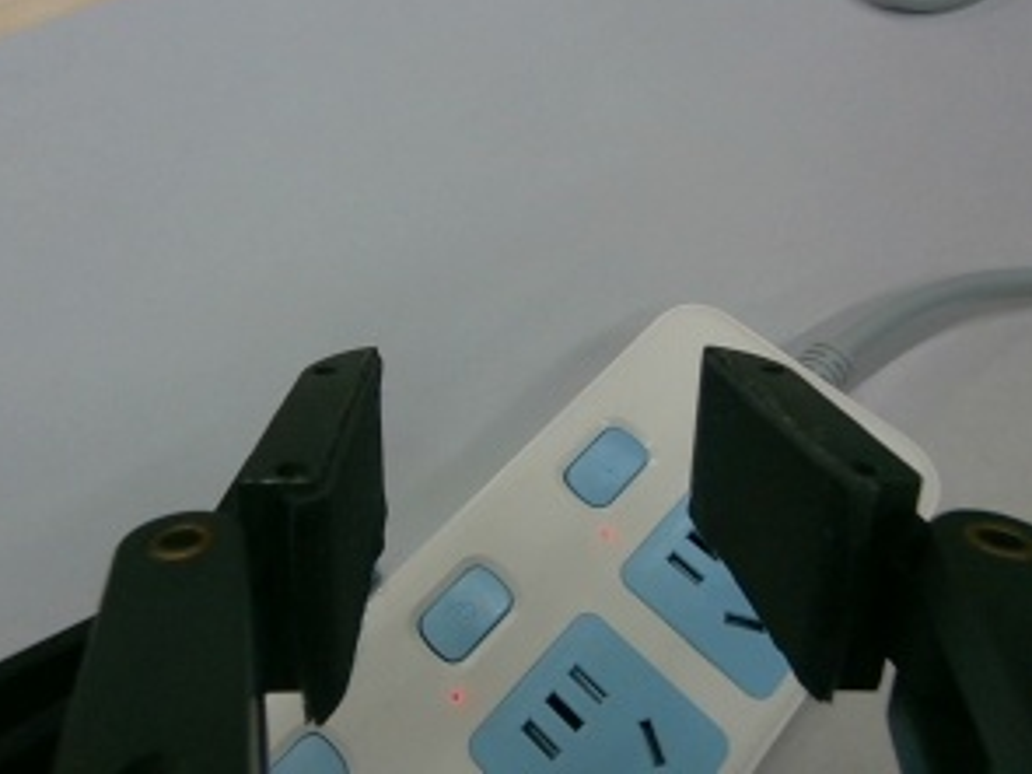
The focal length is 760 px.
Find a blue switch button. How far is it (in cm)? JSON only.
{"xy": [467, 611], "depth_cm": 14.6}
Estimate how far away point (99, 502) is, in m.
0.189
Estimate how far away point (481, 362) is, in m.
0.211
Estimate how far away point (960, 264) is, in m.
0.231
